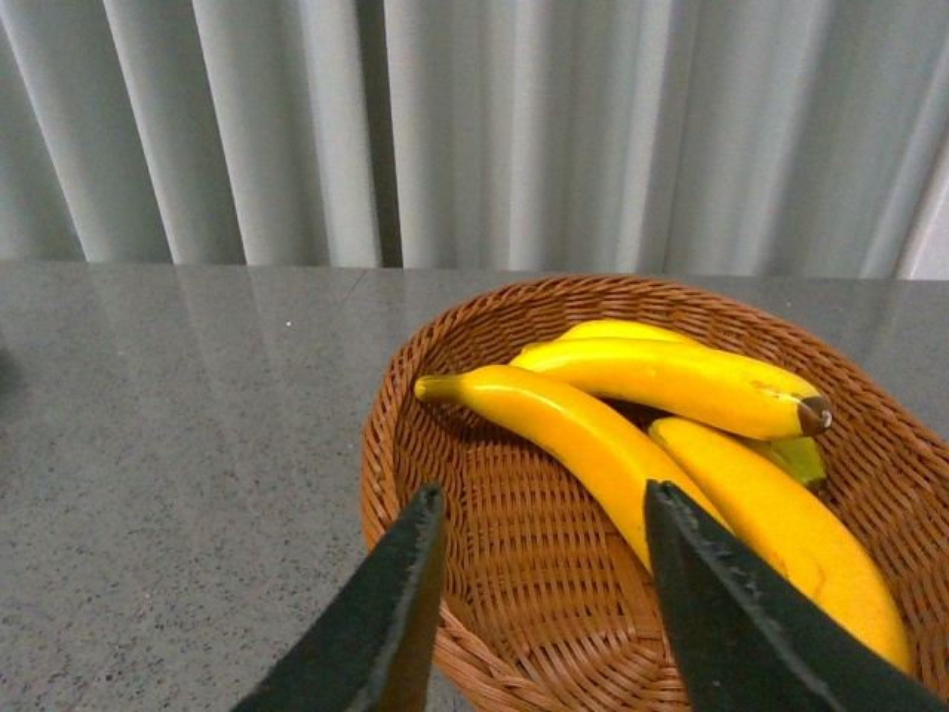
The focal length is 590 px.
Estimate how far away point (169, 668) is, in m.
0.238
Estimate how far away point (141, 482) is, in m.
0.334
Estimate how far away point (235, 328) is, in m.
0.505
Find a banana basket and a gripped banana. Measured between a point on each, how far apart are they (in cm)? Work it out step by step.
Banana basket: at (552, 623), depth: about 24.4 cm
Gripped banana: at (746, 396), depth: about 27.7 cm
Gap across the image: about 13.3 cm
Depth gap = 27.7 - 24.4 = 3.3 cm
Total distance = sqrt(gap across the image^2 + depth gap^2) = sqrt(13.3^2 + 3.3^2) = 13.7 cm
